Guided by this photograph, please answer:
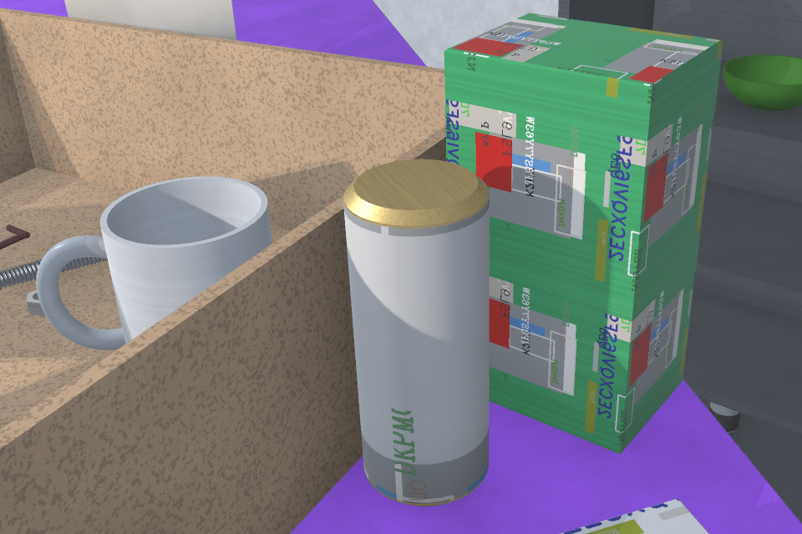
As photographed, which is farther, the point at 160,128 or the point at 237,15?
the point at 237,15

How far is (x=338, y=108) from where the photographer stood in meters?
0.553

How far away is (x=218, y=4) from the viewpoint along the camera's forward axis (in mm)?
671

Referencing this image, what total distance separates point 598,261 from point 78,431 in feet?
0.681

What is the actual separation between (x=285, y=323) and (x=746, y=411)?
1.255 meters

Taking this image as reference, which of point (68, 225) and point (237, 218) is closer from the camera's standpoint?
point (237, 218)

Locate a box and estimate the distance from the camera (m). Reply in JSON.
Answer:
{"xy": [586, 210], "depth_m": 0.378}

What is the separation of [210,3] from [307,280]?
0.376 m

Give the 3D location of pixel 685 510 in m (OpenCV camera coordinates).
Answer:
(0.103, 0.088, 0.351)

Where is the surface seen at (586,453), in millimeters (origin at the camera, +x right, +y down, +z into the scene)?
(80, 81, 421)

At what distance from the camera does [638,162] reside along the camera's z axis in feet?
1.164

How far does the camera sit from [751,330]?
1.626 meters

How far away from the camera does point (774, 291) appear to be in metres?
1.348

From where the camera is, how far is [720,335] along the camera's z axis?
161.9 centimetres

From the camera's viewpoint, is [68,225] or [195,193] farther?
[68,225]

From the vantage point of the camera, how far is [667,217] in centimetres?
38.7

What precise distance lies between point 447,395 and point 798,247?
1.213 m

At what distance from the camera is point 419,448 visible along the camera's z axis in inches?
14.85
